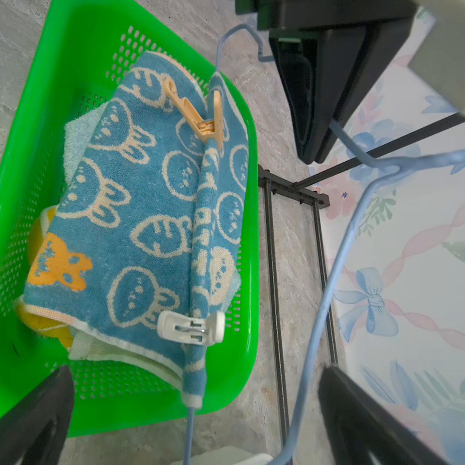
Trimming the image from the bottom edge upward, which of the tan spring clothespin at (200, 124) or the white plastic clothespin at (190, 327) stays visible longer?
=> The tan spring clothespin.
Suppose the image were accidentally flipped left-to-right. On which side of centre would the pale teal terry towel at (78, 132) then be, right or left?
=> Right.
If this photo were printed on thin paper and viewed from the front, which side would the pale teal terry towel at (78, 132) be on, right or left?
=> Left.
